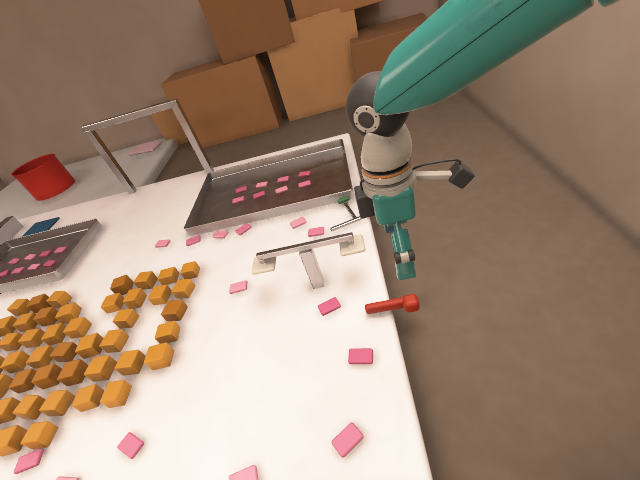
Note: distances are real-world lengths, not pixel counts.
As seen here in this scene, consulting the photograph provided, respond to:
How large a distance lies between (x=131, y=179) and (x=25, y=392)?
140.0cm

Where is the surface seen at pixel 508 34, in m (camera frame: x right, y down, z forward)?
(0.145, -0.158, 0.264)

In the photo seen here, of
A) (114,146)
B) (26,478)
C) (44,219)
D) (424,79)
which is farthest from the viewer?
(114,146)

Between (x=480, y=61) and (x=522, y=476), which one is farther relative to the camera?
(x=522, y=476)

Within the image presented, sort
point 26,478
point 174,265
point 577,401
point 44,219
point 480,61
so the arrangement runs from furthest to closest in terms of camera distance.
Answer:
point 44,219 → point 174,265 → point 26,478 → point 577,401 → point 480,61

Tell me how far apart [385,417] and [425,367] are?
180 mm

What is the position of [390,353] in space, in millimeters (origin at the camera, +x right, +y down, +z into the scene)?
(170, 274, 825)

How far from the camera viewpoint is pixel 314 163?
165.3cm

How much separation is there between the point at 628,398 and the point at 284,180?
1331 mm

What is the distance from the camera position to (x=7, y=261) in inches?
66.91

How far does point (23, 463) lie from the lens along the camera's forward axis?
83.9cm

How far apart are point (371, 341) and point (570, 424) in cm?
42.6

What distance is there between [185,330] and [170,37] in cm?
200.1

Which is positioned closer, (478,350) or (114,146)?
(478,350)

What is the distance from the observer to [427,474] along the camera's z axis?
631 millimetres

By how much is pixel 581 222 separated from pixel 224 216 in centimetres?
130.0

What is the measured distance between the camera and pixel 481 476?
655 mm

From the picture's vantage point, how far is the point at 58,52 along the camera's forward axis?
221.0 cm

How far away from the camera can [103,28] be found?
213.4 cm

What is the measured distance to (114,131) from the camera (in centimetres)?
255.3

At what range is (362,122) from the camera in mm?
372

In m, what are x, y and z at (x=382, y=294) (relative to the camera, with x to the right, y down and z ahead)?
(0.176, 0.154, 0.964)
